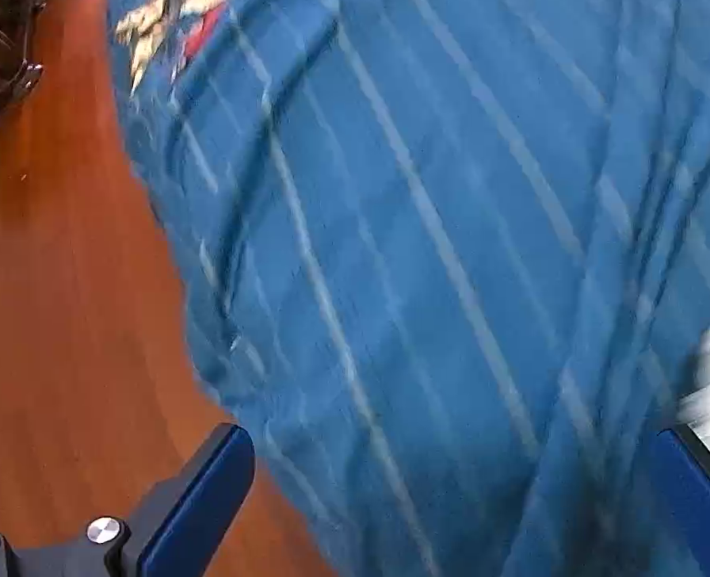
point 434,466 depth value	9.0 inches
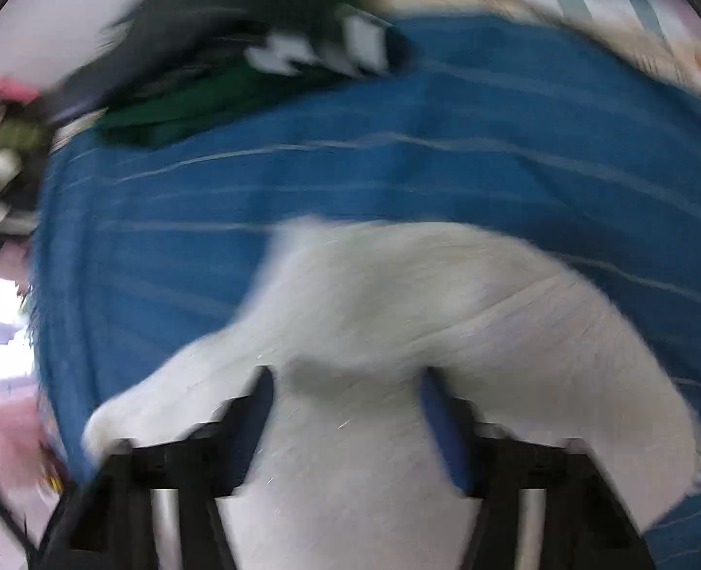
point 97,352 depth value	8.5 inches
